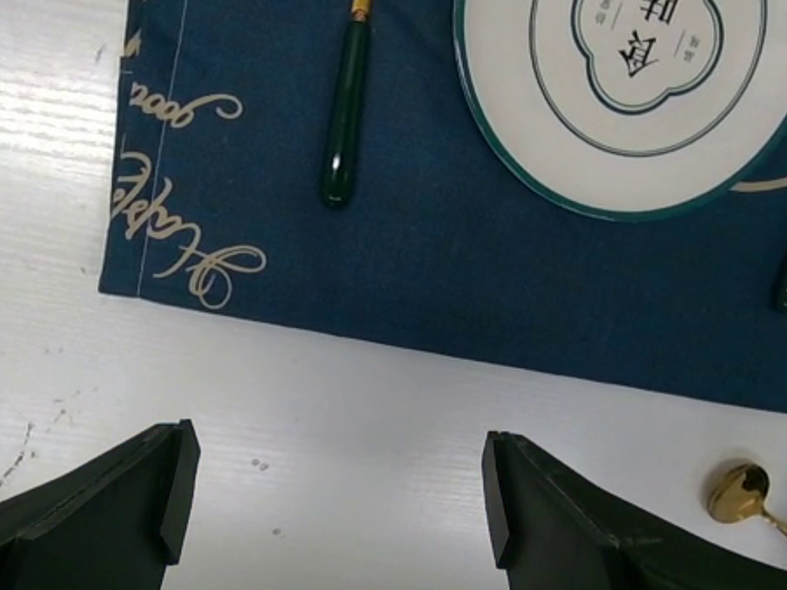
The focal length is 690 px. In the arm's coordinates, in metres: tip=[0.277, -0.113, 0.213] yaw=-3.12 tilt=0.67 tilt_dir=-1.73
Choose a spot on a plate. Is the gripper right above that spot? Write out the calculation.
Plate: at (632, 72)
Where the gripper would land: (297, 312)
Error right in the image ≈ 0.163 m
Error up in the image ≈ 0.116 m
Image right, in the arm's axes = (cos(yaw), sin(yaw)) = (cos(-3.12), sin(-3.12)) = (-1.000, -0.022)
Image up, in the arm's axes = (-sin(yaw), cos(yaw)) = (0.022, -1.000)
Move = error right × image right + error up × image up = 0.163 × (-1.000, -0.022) + 0.116 × (0.022, -1.000) = (-0.160, -0.120) m
New position = tip + move = (0.277, -0.113) + (-0.160, -0.120) = (0.117, -0.233) m
Length of the move = √((-0.160)² + (-0.120)²) = 0.200 m
Lined up (within 0.02 m)? 0.200 ≥ 0.02, so no
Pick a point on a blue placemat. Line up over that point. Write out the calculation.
Blue placemat: at (451, 260)
Where the gripper would land: (297, 312)
Error right in the image ≈ 0.078 m
Error up in the image ≈ 0.025 m
Image right, in the arm's axes = (cos(yaw), sin(yaw)) = (cos(-3.12), sin(-3.12)) = (-1.000, -0.022)
Image up, in the arm's axes = (-sin(yaw), cos(yaw)) = (0.022, -1.000)
Move = error right × image right + error up × image up = 0.078 × (-1.000, -0.022) + 0.025 × (0.022, -1.000) = (-0.077, -0.027) m
New position = tip + move = (0.277, -0.113) + (-0.077, -0.027) = (0.200, -0.140) m
Length of the move = √((-0.077)² + (-0.027)²) = 0.082 m
Already lined up (within 0.02 m)? 0.082 ≥ 0.02, so no
